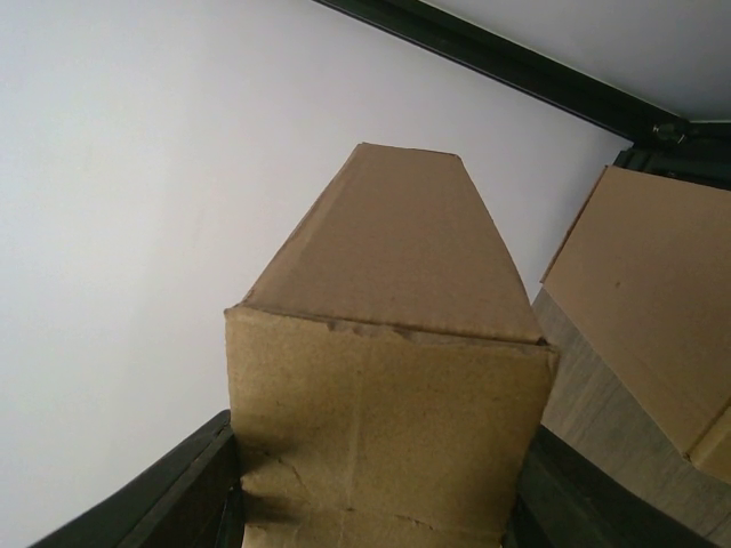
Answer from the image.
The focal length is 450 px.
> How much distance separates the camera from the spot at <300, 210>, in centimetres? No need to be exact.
47 cm
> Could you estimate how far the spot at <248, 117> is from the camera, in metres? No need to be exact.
0.44 m
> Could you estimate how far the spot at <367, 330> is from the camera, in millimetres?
61 mm
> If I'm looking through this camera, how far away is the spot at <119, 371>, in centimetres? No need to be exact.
55 cm
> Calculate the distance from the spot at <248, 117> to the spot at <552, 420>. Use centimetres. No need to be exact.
39 cm
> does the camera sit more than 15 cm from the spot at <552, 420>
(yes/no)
yes
